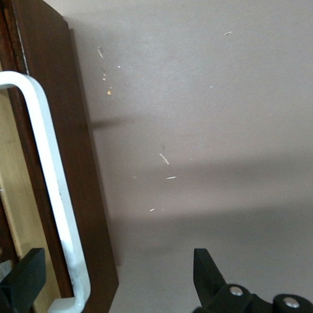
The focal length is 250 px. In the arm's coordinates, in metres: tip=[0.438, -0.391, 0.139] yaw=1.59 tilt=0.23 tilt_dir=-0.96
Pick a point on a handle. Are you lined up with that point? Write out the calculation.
Handle: at (49, 177)
Going straight down, the gripper lands at: (149, 185)
Error right in the image ≈ -0.040 m
Error up in the image ≈ 0.054 m
Image right, in the arm's axes = (cos(yaw), sin(yaw)) = (cos(1.59), sin(1.59)) = (-0.019, 1.000)
Image up, in the arm's axes = (-sin(yaw), cos(yaw)) = (-1.000, -0.019)
Move = error right × image right + error up × image up = -0.040 × (-0.019, 1.000) + 0.054 × (-1.000, -0.019) = (-0.053, -0.041) m
Goal = tip + move = (0.438, -0.391) + (-0.053, -0.041) = (0.385, -0.432) m
Length of the move = √((-0.053)² + (-0.041)²) = 0.067 m
Lined up (within 0.02 m)? 0.067 ≥ 0.02, so no
